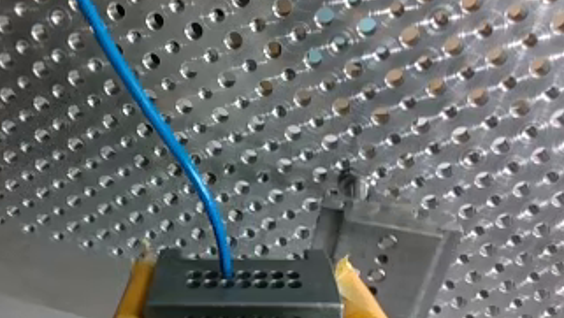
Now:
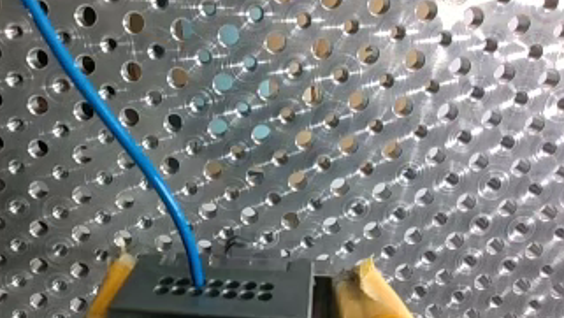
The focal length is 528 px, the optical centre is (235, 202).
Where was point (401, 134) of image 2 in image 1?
[533, 93]
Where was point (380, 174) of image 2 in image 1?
[502, 129]
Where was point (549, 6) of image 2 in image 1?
out of view
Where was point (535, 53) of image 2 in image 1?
out of view
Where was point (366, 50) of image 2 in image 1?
[516, 7]
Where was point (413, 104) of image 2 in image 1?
[552, 65]
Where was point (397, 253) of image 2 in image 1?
[502, 203]
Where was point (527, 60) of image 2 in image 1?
out of view
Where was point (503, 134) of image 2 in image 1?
out of view
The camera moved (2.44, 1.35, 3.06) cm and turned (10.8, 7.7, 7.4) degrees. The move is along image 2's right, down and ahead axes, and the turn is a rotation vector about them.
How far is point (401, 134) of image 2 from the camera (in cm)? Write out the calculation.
In image 1: (533, 93)
Lens distortion: small
Without the rotation = (533, 93) rotated by (-10.8, -7.7, -7.4) degrees = (431, 168)
Shift in y = 168 − 134 = 34 px
Pixels from centre = 168 − 202 = -34 px
Depth = (focal length × move down − pixels from centre × move ahead) ÷ shift = (528 × 1.35 − (-34) × 3.06) ÷ 34 = (712.8 − (-104.04)) ÷ 34 = 816.84 ÷ 34 = 24.0 cm
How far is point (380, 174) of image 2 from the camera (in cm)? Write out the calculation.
In image 1: (502, 129)
Lens distortion: small
Without the rotation = (502, 129) rotated by (-10.8, -7.7, -7.4) degrees = (411, 203)
Shift in x = 411 − 380 = 31 px
Pixels from centre = 411 − 235 = 176 px
Depth = (focal length × move right − pixels from centre × move ahead) ÷ shift = (528 × 2.44 − 176 × 3.06) ÷ 31 = (1288.32 − 538.56) ÷ 31 = 749.76 ÷ 31 = 24.2 cm
